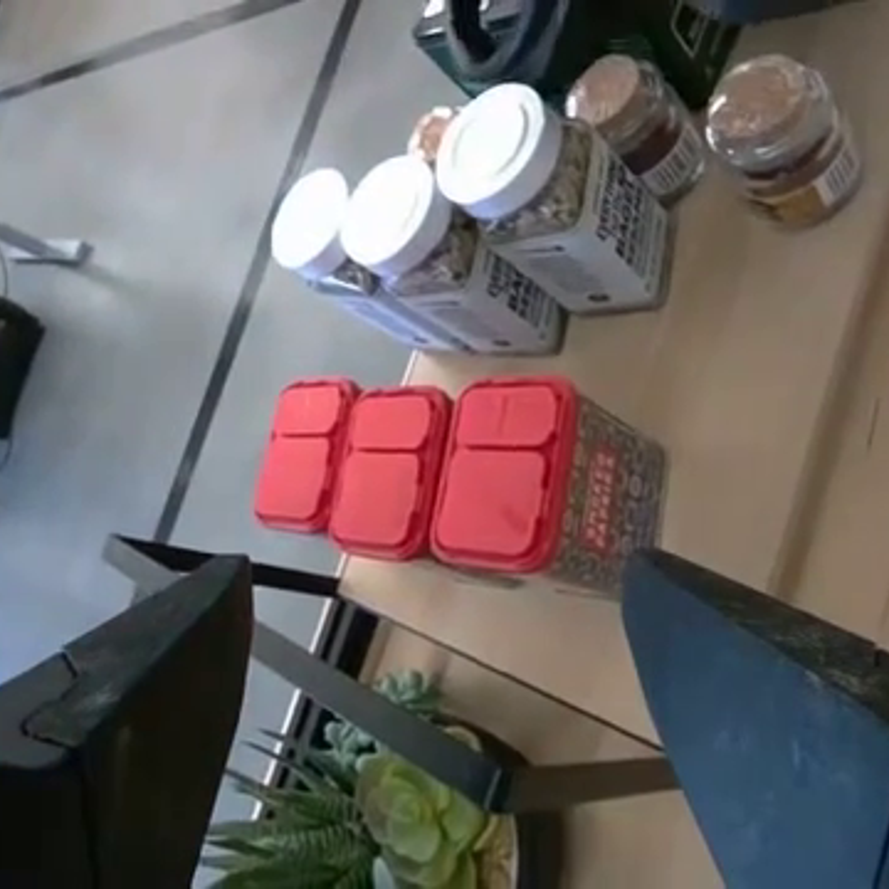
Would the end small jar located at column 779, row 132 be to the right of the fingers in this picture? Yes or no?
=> Yes.
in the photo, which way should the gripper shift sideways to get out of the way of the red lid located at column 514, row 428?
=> Left.
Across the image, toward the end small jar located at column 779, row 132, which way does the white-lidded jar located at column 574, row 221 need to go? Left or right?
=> Right.
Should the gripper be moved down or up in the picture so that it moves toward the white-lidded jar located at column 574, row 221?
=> Up.
